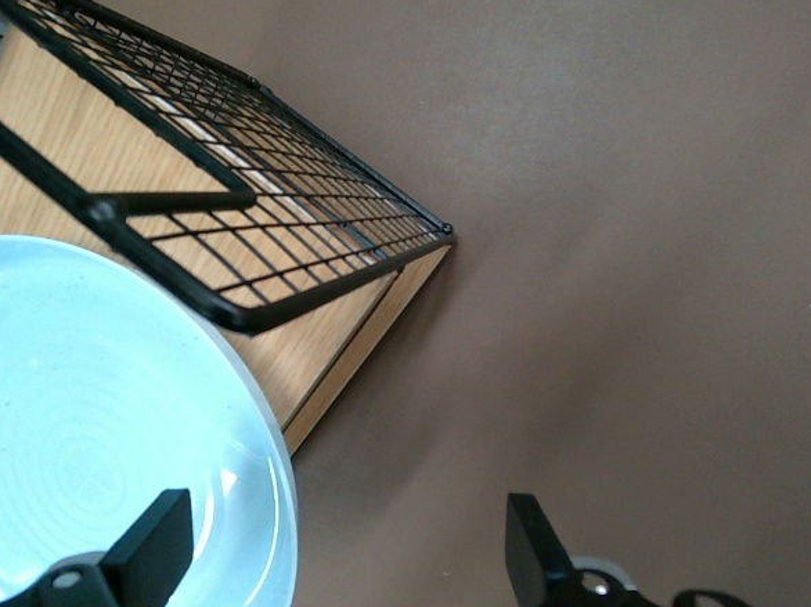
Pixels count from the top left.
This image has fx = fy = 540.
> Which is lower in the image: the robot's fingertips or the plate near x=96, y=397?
The robot's fingertips are lower in the image.
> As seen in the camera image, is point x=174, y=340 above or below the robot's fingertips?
In the camera image, point x=174, y=340 is above the robot's fingertips.
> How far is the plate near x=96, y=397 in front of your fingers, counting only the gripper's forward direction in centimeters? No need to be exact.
3 cm or so.
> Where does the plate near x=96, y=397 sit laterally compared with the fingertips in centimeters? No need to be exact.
Best guess: 10 cm left.
